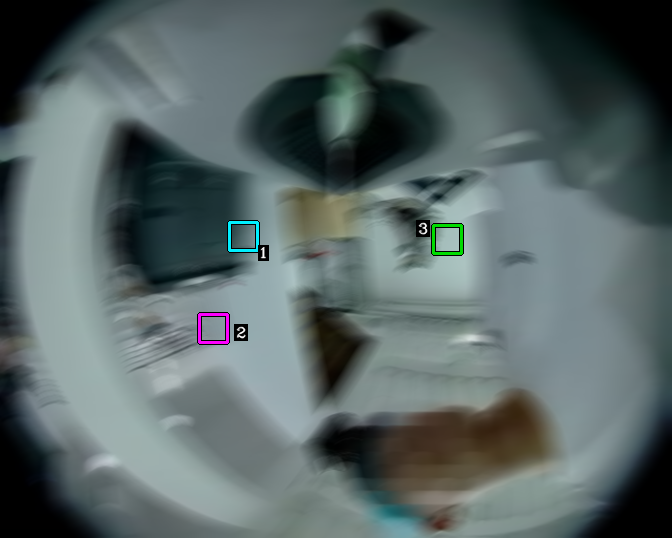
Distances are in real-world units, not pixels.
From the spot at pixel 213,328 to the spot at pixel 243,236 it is 4.3 feet.
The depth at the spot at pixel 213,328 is 5.1 feet.
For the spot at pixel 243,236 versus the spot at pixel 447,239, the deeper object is the spot at pixel 447,239.
